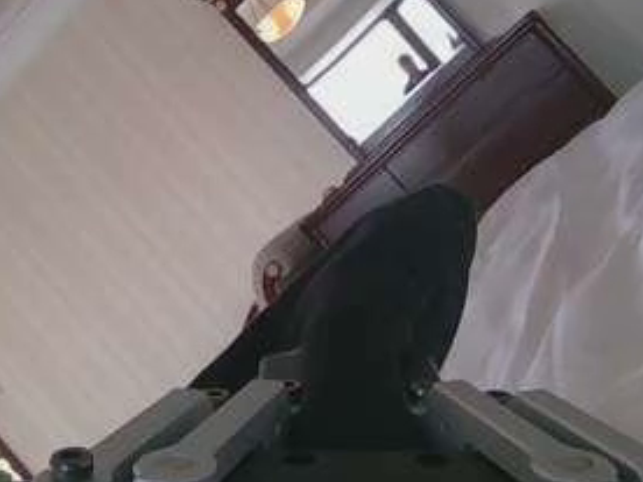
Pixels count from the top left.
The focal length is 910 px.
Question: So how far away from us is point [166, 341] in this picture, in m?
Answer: 4.203

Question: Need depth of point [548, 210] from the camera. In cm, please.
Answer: 126.7

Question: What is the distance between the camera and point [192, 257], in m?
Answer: 4.083

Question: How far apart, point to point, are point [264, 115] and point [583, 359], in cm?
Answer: 324.6

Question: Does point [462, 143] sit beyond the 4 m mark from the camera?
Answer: No.

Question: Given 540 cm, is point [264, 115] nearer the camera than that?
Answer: Yes.

